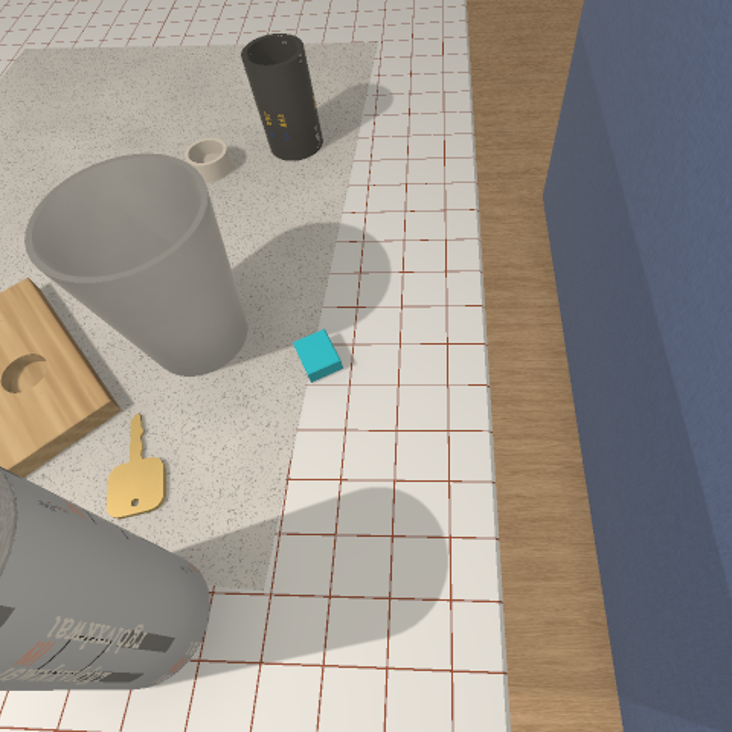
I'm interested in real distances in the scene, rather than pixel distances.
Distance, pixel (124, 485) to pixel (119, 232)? Approximately 5.1 inches.
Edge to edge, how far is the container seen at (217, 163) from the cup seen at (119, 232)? Approximately 4.2 inches.
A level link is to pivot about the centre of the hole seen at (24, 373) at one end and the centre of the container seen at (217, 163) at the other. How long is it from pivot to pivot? Approximately 7.6 inches.
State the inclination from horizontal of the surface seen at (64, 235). Approximately 83°.
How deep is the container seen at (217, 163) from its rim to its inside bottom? Approximately 0.4 inches.
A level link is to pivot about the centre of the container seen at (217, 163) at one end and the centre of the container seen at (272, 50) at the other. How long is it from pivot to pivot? Approximately 2.5 inches.
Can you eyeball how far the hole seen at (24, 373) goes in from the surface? Approximately 0.3 inches.
